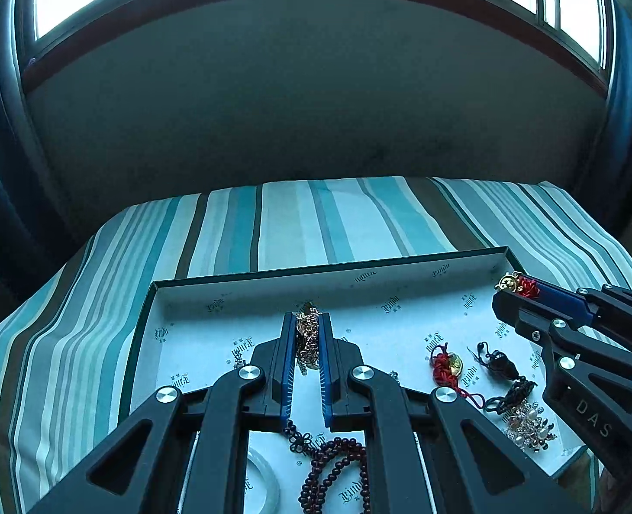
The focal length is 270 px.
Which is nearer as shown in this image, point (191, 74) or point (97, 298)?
point (97, 298)

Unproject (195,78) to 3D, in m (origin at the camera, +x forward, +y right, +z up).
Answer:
(0.411, -0.241, 0.364)

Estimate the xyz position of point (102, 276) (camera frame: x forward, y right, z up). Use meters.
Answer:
(0.263, -0.277, -0.026)

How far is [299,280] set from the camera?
207mm

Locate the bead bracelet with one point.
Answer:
[338, 487]

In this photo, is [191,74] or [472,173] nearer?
[191,74]

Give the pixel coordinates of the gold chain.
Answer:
[307, 336]

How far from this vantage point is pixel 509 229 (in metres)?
0.32

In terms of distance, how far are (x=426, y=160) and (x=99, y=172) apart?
0.87 metres

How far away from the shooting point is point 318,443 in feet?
0.47

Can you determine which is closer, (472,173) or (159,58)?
(159,58)

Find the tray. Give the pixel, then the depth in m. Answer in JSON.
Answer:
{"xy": [147, 323], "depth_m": 0.177}

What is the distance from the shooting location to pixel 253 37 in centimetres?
37.3

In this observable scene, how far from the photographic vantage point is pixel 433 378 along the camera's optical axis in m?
0.17

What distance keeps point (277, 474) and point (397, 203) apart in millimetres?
331

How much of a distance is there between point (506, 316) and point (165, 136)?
0.65 meters

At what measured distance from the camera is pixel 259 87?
0.46 m

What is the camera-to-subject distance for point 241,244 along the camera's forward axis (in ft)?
0.94

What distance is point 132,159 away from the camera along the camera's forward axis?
501mm

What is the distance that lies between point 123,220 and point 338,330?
374mm
